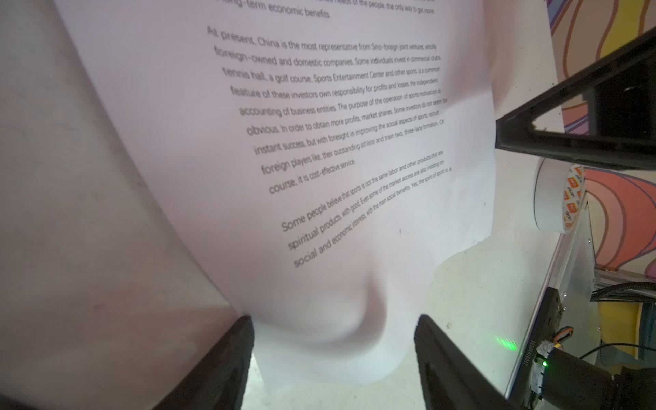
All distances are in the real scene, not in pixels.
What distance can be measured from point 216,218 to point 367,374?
4.94 inches

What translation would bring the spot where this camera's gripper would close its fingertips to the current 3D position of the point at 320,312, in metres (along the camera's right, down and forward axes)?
(-0.004, 0.001, 0.022)

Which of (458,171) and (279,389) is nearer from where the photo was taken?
(279,389)

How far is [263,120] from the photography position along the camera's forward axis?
93mm

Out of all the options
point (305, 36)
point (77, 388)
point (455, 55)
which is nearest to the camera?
point (77, 388)

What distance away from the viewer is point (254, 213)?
9.5 centimetres

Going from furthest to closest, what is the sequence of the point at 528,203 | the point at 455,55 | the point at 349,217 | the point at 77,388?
the point at 528,203 > the point at 455,55 > the point at 349,217 > the point at 77,388

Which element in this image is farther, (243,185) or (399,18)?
(399,18)

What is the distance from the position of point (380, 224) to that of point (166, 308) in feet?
0.339

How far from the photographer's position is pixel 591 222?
0.450 meters

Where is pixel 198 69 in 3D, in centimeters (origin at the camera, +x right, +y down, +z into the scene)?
(-4.5, -4.3, 7.9)

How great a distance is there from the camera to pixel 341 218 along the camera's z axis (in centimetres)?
11.8

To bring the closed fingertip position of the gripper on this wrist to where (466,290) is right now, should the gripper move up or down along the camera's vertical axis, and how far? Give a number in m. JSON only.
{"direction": "down", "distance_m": 0.021}

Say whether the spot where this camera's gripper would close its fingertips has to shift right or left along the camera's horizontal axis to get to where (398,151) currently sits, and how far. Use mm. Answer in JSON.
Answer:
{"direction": "right", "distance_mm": 41}

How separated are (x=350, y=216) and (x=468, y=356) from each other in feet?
0.646

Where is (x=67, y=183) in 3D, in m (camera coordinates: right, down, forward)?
(-0.075, -0.005, 0.065)

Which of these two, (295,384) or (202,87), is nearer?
(202,87)

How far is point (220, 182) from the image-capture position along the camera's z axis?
87 millimetres

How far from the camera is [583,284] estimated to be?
446mm

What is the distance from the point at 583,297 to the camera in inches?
17.89

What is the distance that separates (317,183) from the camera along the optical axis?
0.108 metres

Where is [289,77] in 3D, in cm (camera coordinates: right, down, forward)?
(-1.7, -4.9, 9.7)

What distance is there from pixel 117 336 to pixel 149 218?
36 mm

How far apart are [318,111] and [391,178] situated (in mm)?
56

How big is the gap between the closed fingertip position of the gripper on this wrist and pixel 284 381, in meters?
0.038

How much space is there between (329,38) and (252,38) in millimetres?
36

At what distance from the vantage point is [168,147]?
3.04 inches
